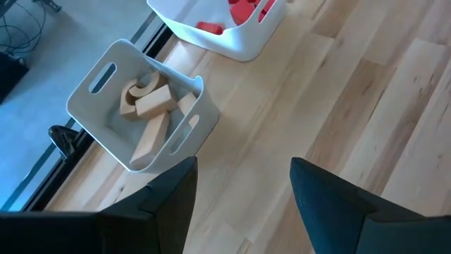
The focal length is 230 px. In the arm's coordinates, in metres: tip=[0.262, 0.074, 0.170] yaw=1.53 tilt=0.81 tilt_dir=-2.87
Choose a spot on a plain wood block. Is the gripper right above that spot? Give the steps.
Plain wood block: pixel (158, 102)
Where the gripper would land: (284, 204)
Error right in the picture ~ -0.169 m
Error up in the picture ~ 0.150 m
Picture right, in the arm's axes = (cos(yaw), sin(yaw)) = (cos(1.53), sin(1.53)) = (0.041, 0.999)
Picture up, in the arm's axes = (-sin(yaw), cos(yaw)) = (-0.999, 0.041)
Move = error right * picture right + error up * picture up = -0.169 * (0.041, 0.999) + 0.150 * (-0.999, 0.041) = (-0.157, -0.163) m
Goal = tip + move = (0.262, 0.074) + (-0.157, -0.163) = (0.105, -0.089) m
Distance to move = sqrt((-0.157)**2 + (-0.163)**2) = 0.226 m
Lined up (within 0.02 m)? 0.226 >= 0.02, so no
